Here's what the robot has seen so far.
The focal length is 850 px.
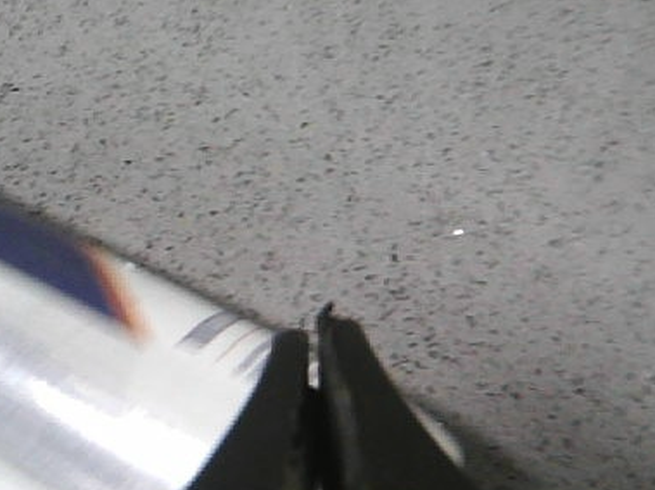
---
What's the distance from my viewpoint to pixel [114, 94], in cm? Approximately 32.1 cm.
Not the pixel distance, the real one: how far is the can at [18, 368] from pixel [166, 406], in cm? I get 4.0 cm.
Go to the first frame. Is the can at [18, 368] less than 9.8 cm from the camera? No.
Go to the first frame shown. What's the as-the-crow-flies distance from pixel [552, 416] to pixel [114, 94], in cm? I get 19.3 cm.
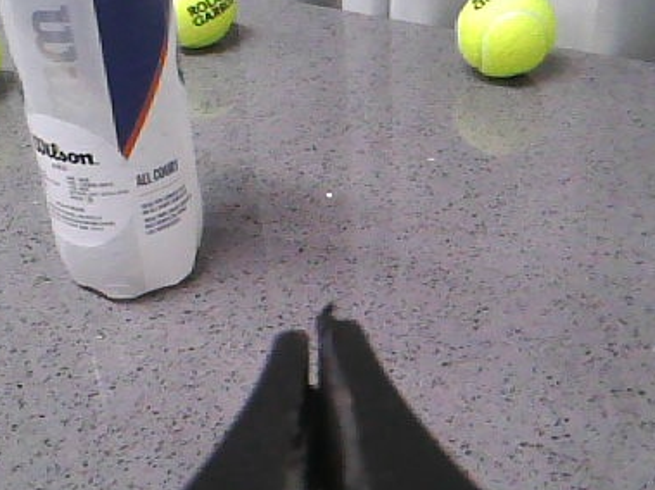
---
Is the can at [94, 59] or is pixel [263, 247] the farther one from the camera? The more distant is pixel [263, 247].
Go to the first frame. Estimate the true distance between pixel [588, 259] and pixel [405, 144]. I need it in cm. 7.3 cm
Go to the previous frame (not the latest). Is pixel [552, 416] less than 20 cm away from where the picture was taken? No.
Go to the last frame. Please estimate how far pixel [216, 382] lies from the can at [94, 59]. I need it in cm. Straight line: 15.0 cm.
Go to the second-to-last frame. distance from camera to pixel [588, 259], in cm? It's about 28.6 cm away.
